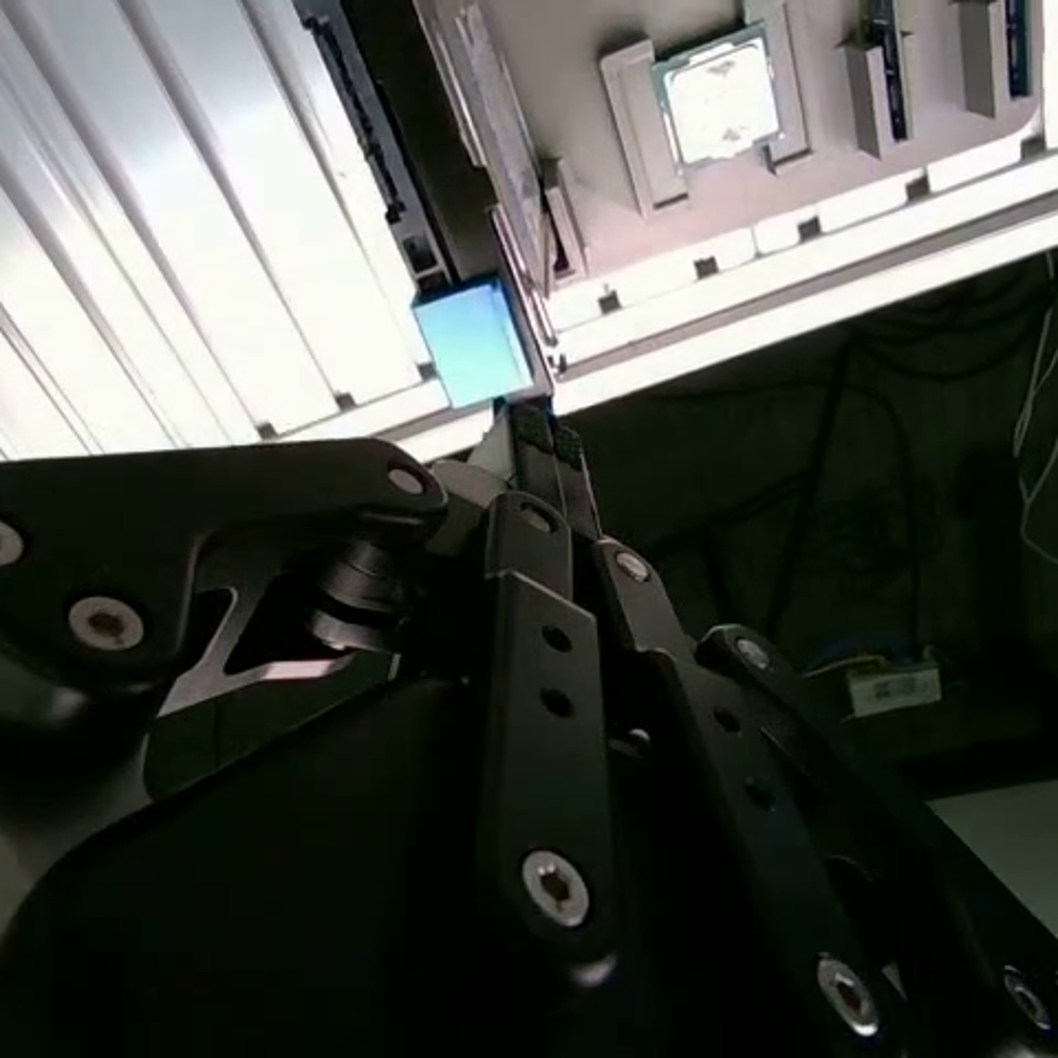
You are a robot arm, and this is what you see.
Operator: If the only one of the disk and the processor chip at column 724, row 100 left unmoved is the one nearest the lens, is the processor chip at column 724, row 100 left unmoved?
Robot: no
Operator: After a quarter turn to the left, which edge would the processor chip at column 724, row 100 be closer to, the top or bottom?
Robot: top
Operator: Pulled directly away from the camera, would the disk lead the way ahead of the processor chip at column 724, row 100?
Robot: no
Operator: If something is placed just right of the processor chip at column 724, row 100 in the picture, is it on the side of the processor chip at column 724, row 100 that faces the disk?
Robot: no
